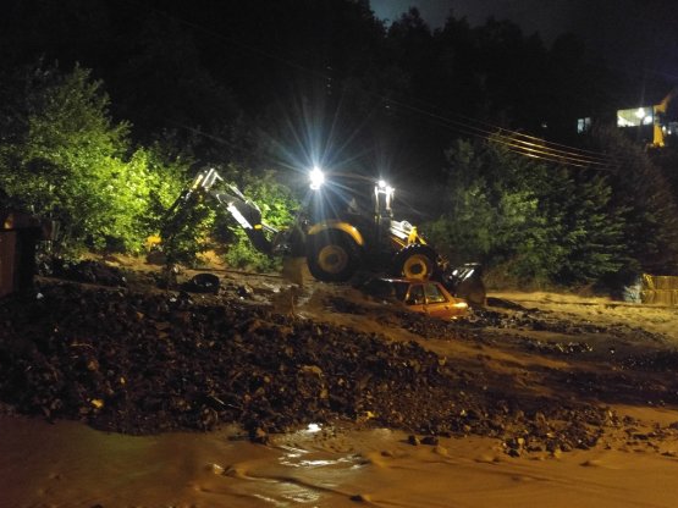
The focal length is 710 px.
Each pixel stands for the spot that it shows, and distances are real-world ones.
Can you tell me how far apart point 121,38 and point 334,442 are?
86.6 feet

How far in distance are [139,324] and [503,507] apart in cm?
597

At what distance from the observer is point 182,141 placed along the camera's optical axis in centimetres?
2731

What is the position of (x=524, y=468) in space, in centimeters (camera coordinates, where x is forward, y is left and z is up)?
(713, -186, -215)

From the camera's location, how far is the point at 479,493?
6378mm

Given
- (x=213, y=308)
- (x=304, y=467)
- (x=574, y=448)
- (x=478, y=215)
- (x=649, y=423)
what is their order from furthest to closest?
(x=478, y=215) > (x=213, y=308) > (x=649, y=423) > (x=574, y=448) > (x=304, y=467)

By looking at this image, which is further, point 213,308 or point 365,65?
point 365,65

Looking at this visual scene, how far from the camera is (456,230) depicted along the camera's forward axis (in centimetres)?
2877

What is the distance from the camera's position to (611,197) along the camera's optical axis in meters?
33.0

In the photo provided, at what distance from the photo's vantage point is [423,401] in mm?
9253

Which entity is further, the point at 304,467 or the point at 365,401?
the point at 365,401

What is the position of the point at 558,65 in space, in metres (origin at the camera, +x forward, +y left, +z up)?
(46.16, -14.21, 12.21)

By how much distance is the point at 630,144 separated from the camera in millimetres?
34084

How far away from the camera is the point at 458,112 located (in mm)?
38586

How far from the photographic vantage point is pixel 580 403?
10146 mm

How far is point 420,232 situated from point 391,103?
9326mm

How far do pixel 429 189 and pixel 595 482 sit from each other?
97.1 ft

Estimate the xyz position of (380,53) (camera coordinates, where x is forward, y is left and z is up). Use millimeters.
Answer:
(37722, -2207, 10712)

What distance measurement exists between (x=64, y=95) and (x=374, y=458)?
575 inches

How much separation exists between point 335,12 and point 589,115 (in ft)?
67.4

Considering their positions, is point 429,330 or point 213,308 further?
point 429,330

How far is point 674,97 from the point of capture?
1920 inches

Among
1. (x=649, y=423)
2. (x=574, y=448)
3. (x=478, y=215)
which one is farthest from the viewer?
(x=478, y=215)
